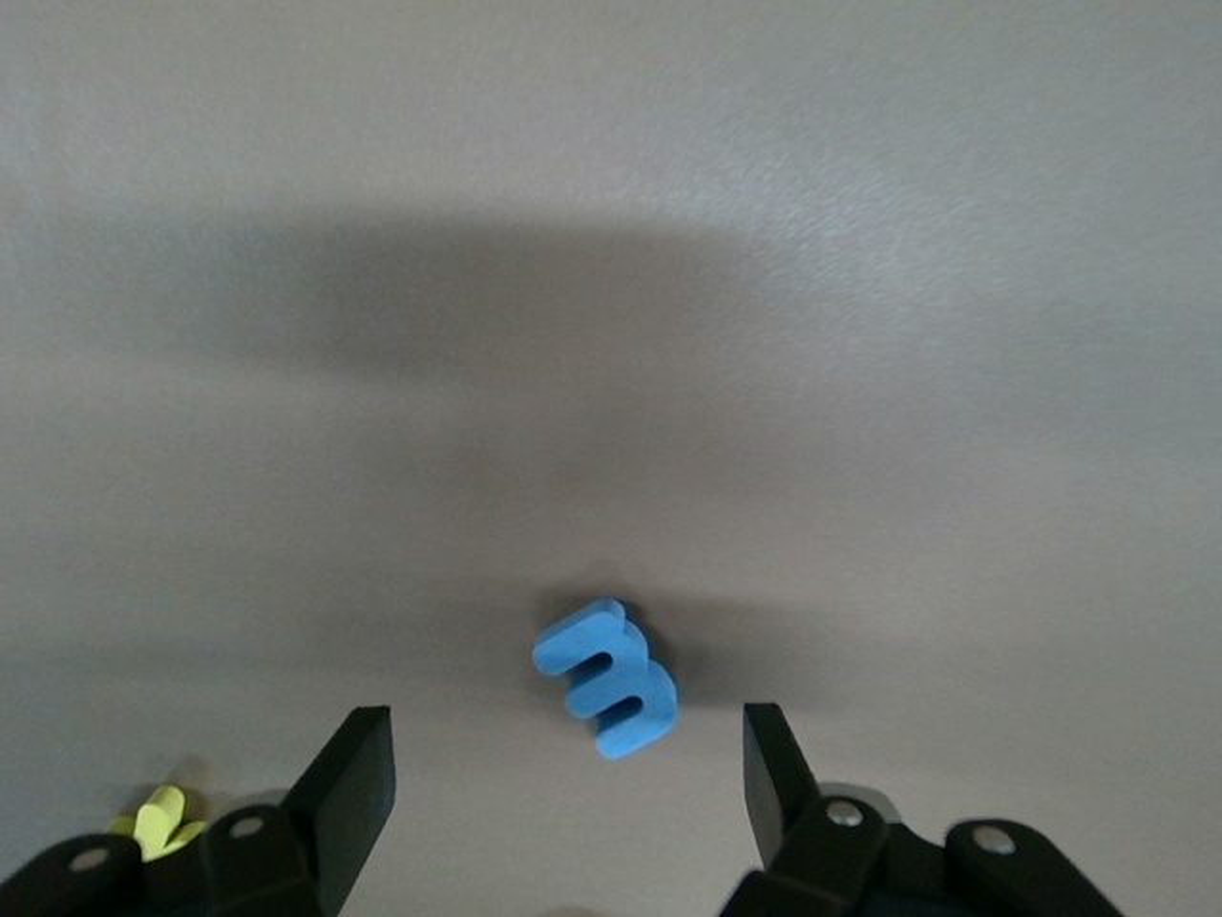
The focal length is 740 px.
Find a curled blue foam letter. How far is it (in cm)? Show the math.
Pixel: (617, 686)
Edges: (567, 617), (650, 741)
Size in pixels = √((650 - 567)² + (741 - 617)²) = 149 px
Physical size ≈ 3.7 cm
Distance from the camera = focal length × physical size / size in pixels = 740 × 3.7 / 149 = 18.4 cm
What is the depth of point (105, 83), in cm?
15.5
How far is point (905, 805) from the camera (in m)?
0.191
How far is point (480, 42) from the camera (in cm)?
15.0
